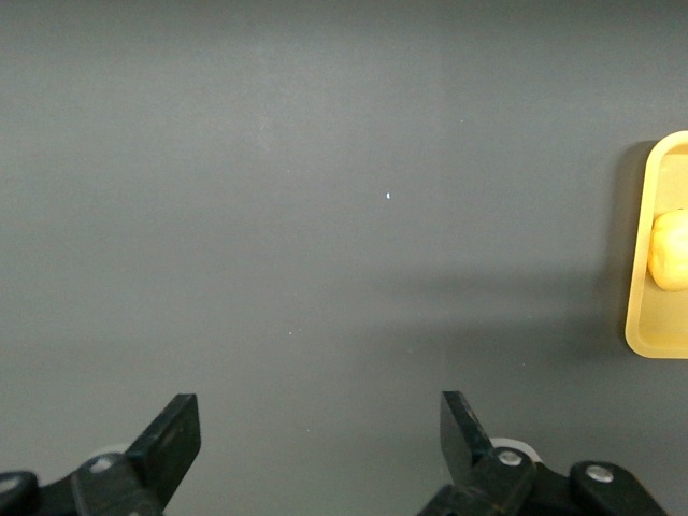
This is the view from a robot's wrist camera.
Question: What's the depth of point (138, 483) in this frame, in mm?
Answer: About 95 millimeters

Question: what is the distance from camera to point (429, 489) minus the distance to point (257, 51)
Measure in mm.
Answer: About 100 millimeters

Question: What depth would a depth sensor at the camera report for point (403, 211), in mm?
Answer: About 513 millimeters

